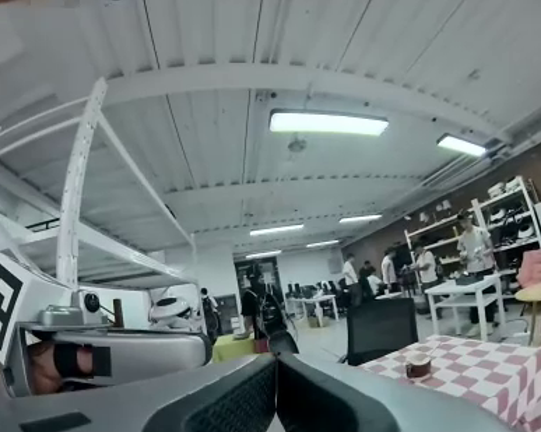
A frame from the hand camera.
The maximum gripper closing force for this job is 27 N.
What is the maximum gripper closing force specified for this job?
The maximum gripper closing force specified for this job is 27 N.
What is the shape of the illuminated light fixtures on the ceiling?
Long and rectangular
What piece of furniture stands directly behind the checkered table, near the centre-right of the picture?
A black chair
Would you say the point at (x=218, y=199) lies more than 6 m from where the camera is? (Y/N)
N
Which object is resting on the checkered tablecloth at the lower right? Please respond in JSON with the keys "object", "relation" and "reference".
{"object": "brown cup", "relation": "on", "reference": "checkered tablecloth"}
